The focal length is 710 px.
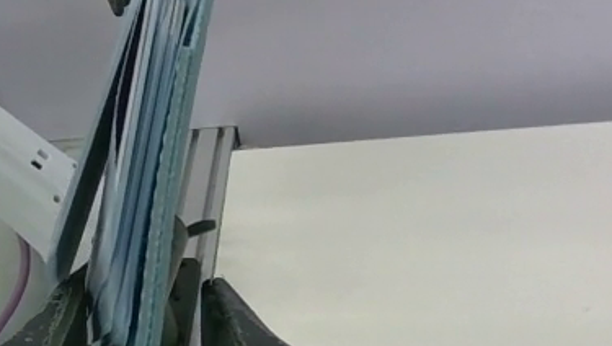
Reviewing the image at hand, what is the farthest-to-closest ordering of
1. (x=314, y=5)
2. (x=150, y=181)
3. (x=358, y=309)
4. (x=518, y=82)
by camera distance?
(x=518, y=82)
(x=314, y=5)
(x=358, y=309)
(x=150, y=181)

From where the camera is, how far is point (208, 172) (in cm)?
75.0

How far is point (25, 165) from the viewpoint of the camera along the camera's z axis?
432 millimetres

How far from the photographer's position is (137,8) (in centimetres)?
12.9

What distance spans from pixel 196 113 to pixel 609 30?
41.1cm

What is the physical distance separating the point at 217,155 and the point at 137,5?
64.6 cm

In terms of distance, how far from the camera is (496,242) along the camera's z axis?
64.1 cm

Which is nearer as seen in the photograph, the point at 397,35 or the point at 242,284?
the point at 242,284

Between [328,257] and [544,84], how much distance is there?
299 millimetres

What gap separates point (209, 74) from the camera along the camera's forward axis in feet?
2.540

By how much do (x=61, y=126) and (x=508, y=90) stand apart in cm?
49.4

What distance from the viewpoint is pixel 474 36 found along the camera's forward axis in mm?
744

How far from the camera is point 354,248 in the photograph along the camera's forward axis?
0.649m

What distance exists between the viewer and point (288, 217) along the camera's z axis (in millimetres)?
687

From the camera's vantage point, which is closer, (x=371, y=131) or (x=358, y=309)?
(x=358, y=309)

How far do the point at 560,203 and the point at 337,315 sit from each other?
0.226 metres

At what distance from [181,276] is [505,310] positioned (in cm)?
26.3

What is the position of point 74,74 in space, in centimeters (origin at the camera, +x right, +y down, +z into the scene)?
(-26.1, -11.2, 76.9)

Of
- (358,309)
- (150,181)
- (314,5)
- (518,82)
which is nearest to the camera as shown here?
(150,181)

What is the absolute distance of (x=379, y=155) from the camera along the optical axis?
29.38 inches

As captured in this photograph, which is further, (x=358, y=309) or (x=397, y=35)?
(x=397, y=35)

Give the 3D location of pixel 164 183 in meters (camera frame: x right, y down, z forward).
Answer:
(-0.026, 0.002, 0.128)

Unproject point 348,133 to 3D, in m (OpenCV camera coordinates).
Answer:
(0.042, -0.044, 0.819)
